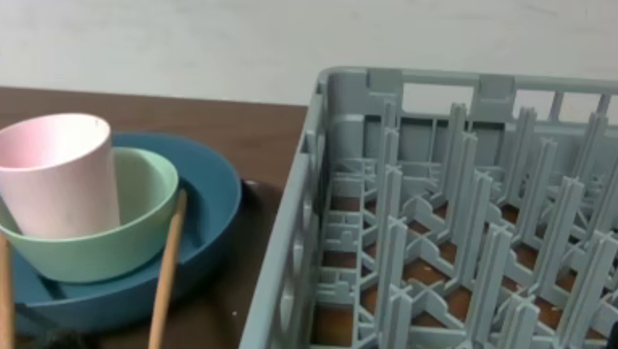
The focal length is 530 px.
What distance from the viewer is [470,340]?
0.29m

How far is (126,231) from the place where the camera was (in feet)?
1.08

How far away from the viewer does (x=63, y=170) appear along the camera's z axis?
309 mm

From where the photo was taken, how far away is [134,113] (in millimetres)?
595

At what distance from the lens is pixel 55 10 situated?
1.982ft

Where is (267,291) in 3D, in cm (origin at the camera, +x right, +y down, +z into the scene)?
(-1.6, 4.7, 20.9)

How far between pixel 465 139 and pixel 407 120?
0.272 ft

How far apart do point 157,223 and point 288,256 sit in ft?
0.46

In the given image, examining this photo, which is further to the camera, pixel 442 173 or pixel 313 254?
pixel 442 173

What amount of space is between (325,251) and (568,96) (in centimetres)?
34.7

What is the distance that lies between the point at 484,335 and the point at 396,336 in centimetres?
8.8

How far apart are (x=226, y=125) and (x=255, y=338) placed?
0.41 metres

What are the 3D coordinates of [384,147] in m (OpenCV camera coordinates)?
(0.052, -0.018, 0.358)

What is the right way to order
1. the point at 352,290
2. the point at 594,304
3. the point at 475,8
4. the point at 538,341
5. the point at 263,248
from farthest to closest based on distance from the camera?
the point at 475,8 → the point at 263,248 → the point at 352,290 → the point at 538,341 → the point at 594,304

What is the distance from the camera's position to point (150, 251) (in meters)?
0.35

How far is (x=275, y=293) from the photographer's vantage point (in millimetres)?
209

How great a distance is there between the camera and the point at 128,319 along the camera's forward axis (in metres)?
0.31

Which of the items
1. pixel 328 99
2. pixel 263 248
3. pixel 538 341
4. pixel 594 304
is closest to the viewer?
pixel 594 304

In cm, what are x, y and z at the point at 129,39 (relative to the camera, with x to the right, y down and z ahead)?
(-20.5, -15.5, 61.1)

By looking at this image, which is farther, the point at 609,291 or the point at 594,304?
the point at 609,291

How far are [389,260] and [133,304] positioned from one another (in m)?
0.15

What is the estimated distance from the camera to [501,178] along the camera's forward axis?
18.09 inches

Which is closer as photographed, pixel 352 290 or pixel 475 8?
pixel 352 290
